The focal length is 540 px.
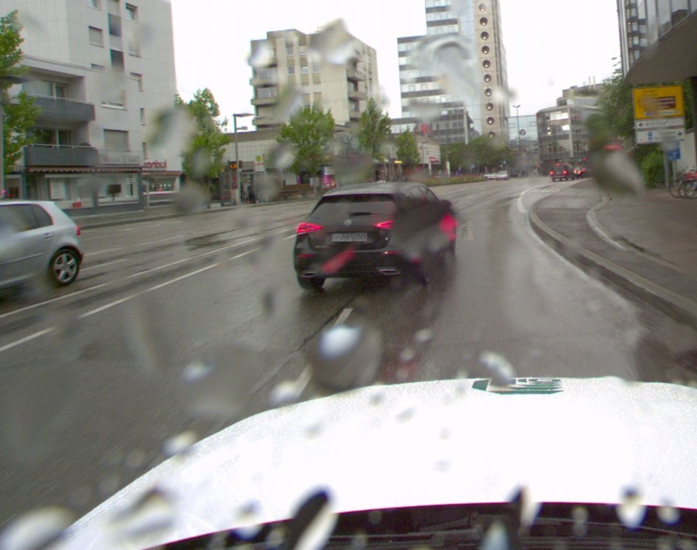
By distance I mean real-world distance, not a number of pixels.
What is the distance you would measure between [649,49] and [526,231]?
816cm

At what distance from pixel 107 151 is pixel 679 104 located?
115 ft

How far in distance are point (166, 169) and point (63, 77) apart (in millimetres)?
14428

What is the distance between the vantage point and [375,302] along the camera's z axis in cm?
673

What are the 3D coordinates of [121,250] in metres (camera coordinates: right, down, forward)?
(-5.40, -0.79, 16.26)

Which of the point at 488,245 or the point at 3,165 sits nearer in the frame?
the point at 488,245

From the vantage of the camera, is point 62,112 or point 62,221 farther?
point 62,112

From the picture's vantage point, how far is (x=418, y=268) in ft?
22.3

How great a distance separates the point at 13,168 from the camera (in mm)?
28555

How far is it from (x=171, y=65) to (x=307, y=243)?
50.5 meters

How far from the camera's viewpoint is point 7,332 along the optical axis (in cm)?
792

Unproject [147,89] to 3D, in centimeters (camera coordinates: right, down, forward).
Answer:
(-1577, -1544, 4961)

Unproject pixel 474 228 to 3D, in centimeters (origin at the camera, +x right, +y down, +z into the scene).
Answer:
(339, -118, 1438)

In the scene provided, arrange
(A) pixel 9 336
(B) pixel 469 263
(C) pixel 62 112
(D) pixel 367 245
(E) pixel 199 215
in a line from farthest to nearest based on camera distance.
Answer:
(C) pixel 62 112
(E) pixel 199 215
(B) pixel 469 263
(A) pixel 9 336
(D) pixel 367 245

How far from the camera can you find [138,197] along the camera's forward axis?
139 ft

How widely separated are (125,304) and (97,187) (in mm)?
34065

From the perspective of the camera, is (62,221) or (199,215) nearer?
(62,221)

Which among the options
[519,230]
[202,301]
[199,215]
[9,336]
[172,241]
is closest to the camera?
[9,336]

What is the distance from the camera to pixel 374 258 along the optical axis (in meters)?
6.75

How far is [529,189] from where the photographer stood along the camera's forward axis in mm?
37026

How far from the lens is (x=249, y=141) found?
70365 mm

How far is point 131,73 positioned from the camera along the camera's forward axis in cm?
4835

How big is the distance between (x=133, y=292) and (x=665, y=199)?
626 inches
